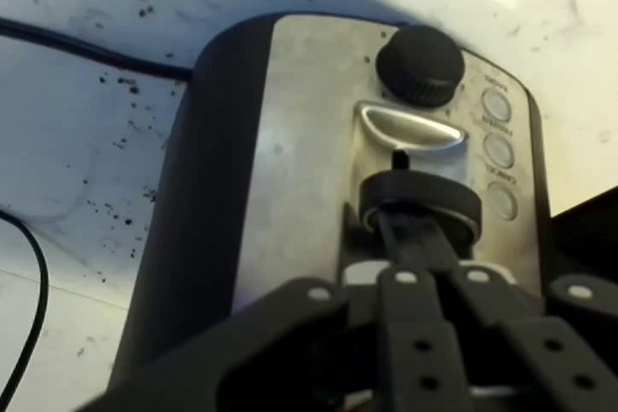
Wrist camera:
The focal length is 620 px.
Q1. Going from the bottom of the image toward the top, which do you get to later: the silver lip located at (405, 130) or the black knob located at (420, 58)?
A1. The black knob

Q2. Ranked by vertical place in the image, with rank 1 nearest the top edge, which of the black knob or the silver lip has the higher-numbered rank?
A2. The silver lip

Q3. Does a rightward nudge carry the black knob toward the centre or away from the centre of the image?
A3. Away from the centre

